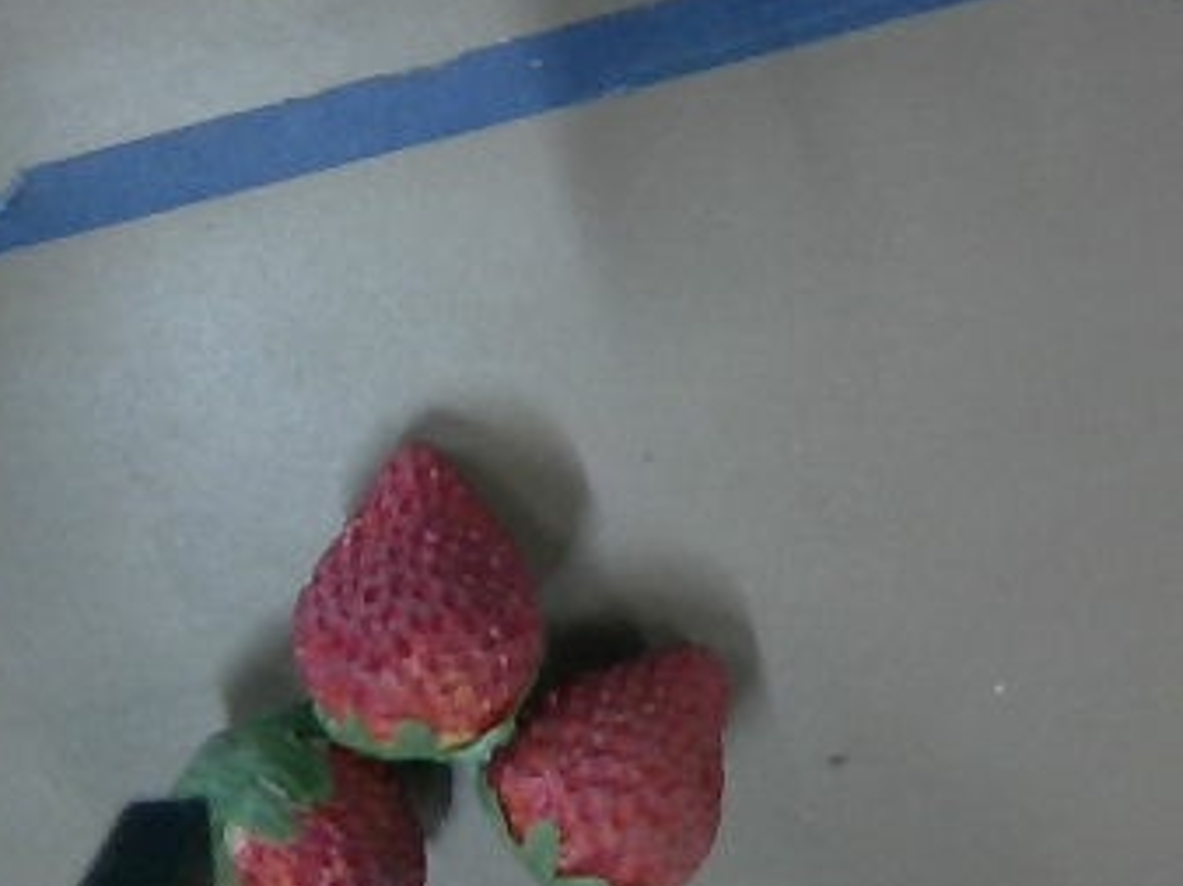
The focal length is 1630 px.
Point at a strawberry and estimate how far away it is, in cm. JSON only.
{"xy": [418, 639], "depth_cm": 19.8}
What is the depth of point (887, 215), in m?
0.20
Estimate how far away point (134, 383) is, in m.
0.22
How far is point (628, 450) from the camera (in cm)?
21.8
